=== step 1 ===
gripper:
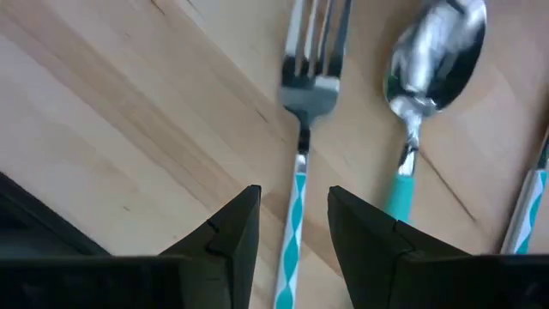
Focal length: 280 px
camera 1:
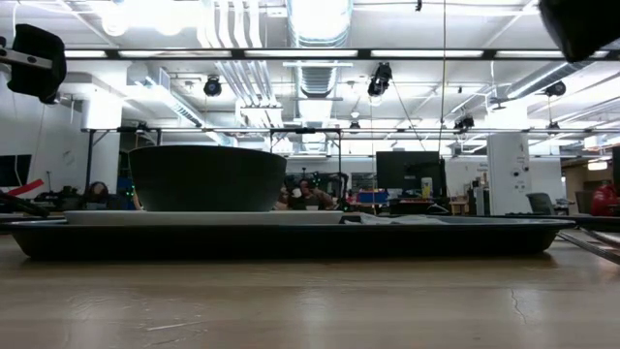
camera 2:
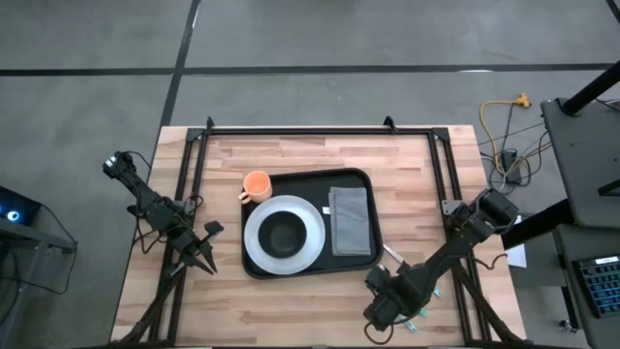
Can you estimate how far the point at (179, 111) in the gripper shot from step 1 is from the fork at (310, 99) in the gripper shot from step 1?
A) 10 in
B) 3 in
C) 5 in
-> B) 3 in
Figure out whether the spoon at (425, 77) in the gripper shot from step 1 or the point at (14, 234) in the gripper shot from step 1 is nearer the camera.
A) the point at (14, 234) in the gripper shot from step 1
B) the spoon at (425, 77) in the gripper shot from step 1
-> B) the spoon at (425, 77) in the gripper shot from step 1
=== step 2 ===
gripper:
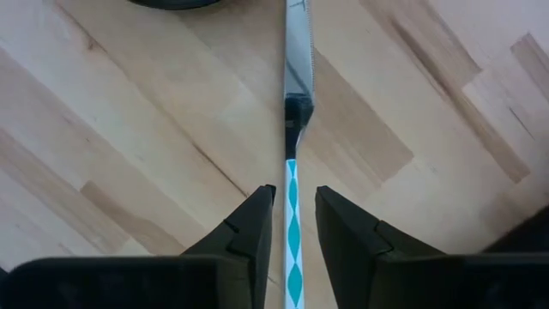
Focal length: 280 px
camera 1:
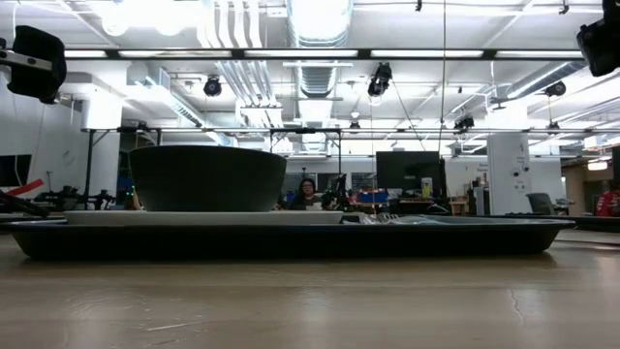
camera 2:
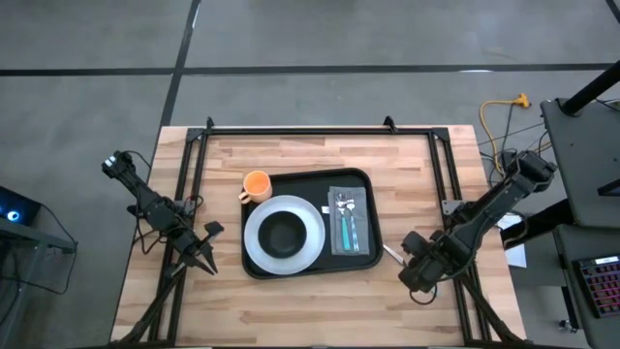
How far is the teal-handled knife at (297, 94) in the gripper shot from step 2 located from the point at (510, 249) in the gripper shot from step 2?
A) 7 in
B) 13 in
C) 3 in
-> A) 7 in
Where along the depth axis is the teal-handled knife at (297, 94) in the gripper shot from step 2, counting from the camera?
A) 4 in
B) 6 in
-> B) 6 in
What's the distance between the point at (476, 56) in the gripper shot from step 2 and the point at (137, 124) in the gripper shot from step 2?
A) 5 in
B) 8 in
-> B) 8 in
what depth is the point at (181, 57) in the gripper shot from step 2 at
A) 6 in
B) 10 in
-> A) 6 in
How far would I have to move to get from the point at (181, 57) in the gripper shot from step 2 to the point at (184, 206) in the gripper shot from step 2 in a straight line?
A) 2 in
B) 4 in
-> B) 4 in
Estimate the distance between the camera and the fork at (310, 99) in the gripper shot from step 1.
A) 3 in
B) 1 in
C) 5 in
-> C) 5 in
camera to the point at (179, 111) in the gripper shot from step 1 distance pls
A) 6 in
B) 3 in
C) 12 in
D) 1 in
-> A) 6 in
